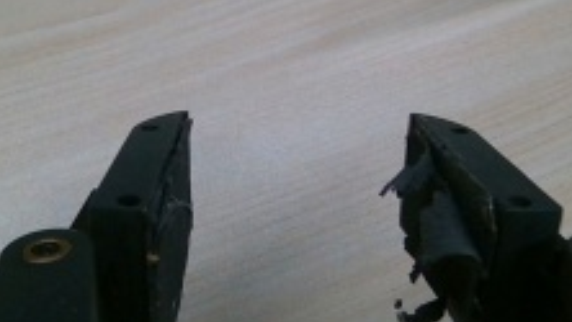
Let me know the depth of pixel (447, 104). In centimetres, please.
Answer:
17.7 centimetres
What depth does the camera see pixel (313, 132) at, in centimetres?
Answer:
16.5 centimetres
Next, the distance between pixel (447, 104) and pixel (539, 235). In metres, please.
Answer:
0.106 metres
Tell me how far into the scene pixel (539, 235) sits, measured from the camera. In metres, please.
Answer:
0.076 metres
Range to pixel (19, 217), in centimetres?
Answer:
14.1 centimetres
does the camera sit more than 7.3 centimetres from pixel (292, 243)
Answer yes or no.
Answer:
yes
